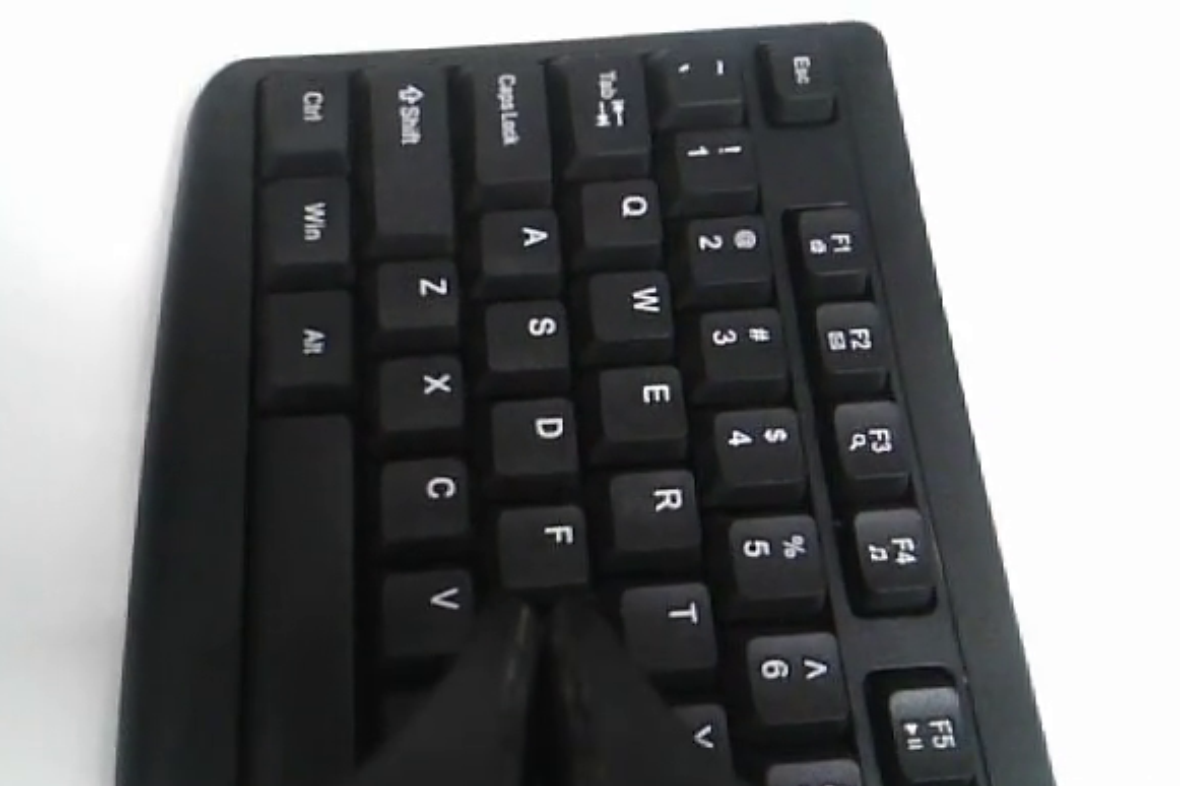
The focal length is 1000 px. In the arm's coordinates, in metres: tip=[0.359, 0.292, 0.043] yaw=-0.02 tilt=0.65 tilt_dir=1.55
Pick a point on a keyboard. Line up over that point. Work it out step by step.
Keyboard: pixel (533, 319)
Spot straight below the gripper: (531, 731)
Gap right in the image ≈ 0.000 m
Gap up in the image ≈ 0.070 m
Image right, in the arm's axes = (cos(yaw), sin(yaw)) = (cos(-0.02), sin(-0.02)) = (1.000, -0.020)
Image up, in the arm's axes = (-sin(yaw), cos(yaw)) = (0.020, 1.000)
Move = gap right × image right + gap up × image up = 0.000 × (1.000, -0.020) + 0.070 × (0.020, 1.000) = (0.001, 0.070) m
Goal = tip + move = (0.359, 0.292) + (0.001, 0.070) = (0.360, 0.362) m
Length of the move = √(0.001² + 0.070²) = 0.070 m
Already lined up (within 0.02 m)? 0.070 ≥ 0.02, so no
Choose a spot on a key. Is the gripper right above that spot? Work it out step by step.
Key: pixel (411, 167)
Spot straight below the gripper: (531, 731)
Gap right in the image ≈ -0.024 m
Gap up in the image ≈ 0.101 m
Image right, in the arm's axes = (cos(yaw), sin(yaw)) = (cos(-0.02), sin(-0.02)) = (1.000, -0.020)
Image up, in the arm's axes = (-sin(yaw), cos(yaw)) = (0.020, 1.000)
Move = gap right × image right + gap up × image up = -0.024 × (1.000, -0.020) + 0.101 × (0.020, 1.000) = (-0.022, 0.101) m
Goal = tip + move = (0.359, 0.292) + (-0.022, 0.101) = (0.337, 0.393) m
Length of the move = √((-0.022)² + 0.101²) = 0.103 m
Lined up (within 0.02 m)? 0.103 ≥ 0.02, so no
